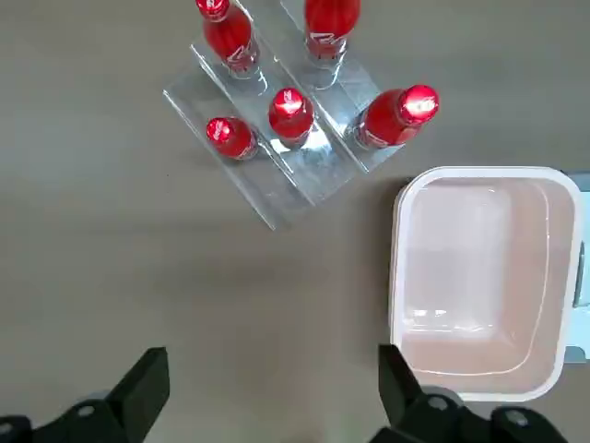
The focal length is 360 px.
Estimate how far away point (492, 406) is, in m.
0.643
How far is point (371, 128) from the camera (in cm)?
35.3
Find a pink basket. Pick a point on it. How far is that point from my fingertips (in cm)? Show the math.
Where the fingertips would meet: pixel (276, 348), depth ≈ 15.6 cm
Pink basket: pixel (402, 268), depth ≈ 48.2 cm
Ahead = object depth − fingertip depth = 48.2 − 15.6 = 32.6 cm
Right of the fingertips ≈ 15.2 cm
Down from the fingertips ≈ 0.6 cm
Straight-line distance = √(ahead² + right² + down²) = √(32.6² + 15.2² + 0.6²) = 36.0 cm
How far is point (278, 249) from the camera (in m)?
0.622
